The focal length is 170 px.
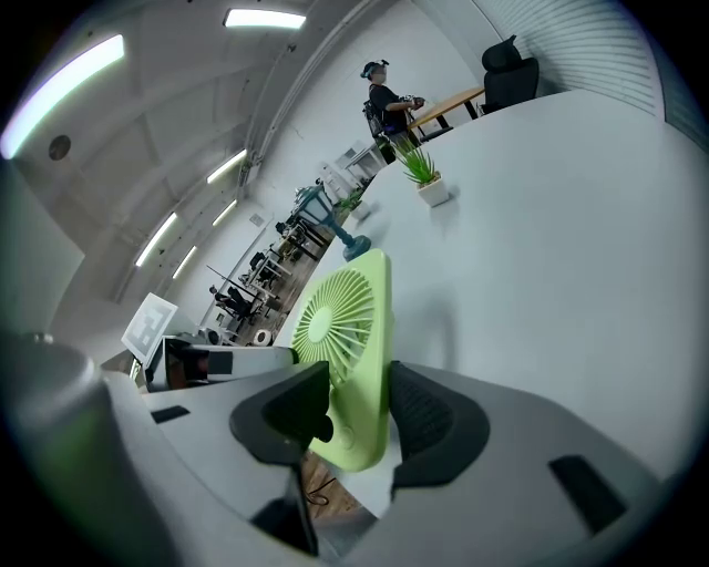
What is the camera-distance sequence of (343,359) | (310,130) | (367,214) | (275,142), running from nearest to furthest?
(343,359), (367,214), (310,130), (275,142)

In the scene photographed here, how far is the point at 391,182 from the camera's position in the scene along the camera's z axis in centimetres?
54.2

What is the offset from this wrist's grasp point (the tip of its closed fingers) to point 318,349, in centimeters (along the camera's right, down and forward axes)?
(-2.6, 0.5, 2.6)

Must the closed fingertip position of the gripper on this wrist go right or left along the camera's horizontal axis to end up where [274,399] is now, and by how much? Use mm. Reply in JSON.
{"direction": "left", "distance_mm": 30}

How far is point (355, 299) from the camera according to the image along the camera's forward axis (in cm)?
12.9

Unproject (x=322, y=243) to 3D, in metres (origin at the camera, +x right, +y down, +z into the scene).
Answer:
(-0.698, -0.743, 3.232)

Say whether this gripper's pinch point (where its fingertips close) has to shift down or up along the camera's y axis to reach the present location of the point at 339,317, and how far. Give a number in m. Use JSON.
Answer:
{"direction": "up", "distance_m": 0.024}

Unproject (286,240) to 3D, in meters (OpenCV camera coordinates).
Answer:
(-1.216, -0.674, 2.673)

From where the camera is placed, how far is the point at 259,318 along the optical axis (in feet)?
11.913

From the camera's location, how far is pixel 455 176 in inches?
11.45

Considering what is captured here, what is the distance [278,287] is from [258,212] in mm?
3660

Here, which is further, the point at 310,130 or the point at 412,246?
the point at 310,130

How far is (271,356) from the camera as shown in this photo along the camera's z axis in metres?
0.120

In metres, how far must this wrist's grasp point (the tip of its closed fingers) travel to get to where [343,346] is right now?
0.014

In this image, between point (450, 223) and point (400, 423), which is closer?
point (400, 423)

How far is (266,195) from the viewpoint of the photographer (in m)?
5.241

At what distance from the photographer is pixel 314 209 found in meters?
0.298

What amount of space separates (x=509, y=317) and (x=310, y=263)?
346.0 cm

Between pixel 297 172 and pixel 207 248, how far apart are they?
3.932 meters

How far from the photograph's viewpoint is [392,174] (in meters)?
0.595

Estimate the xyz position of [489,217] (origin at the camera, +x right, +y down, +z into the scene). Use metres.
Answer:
(0.177, -0.086, 0.186)

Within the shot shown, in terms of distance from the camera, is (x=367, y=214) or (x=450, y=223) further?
(x=367, y=214)

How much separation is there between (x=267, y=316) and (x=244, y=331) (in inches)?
61.01

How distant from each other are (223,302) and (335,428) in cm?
494.6

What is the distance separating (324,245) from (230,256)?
4.068 metres

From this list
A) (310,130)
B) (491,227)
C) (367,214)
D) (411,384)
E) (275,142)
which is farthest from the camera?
(275,142)

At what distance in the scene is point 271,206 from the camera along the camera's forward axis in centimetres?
558.6
